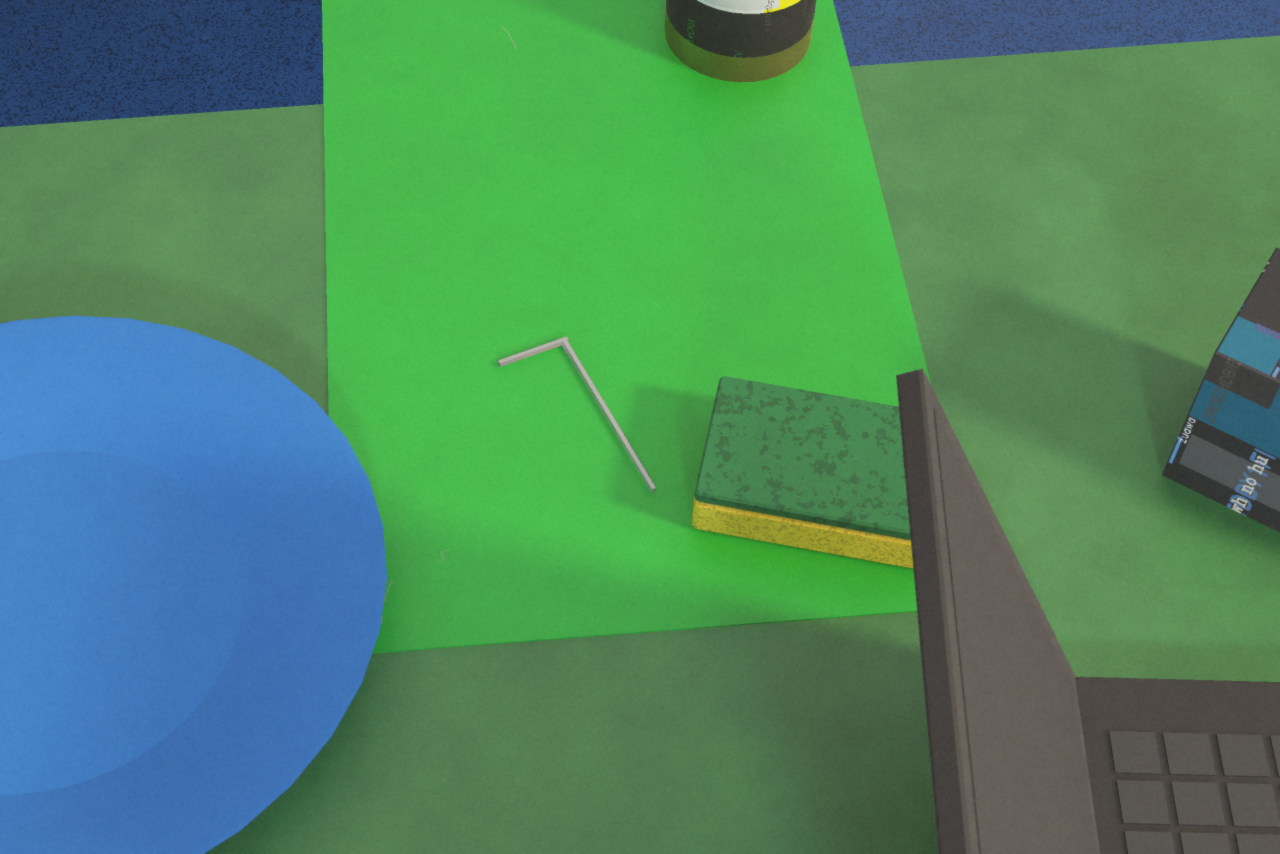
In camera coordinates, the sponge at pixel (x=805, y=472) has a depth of 72 cm.
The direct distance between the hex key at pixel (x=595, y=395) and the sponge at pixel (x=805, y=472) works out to 10 cm.
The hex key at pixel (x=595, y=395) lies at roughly 77 cm from the camera.
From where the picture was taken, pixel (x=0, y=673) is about 68 cm away.
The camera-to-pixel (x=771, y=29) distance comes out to 86 cm.
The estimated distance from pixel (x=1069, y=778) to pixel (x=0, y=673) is 37 cm.
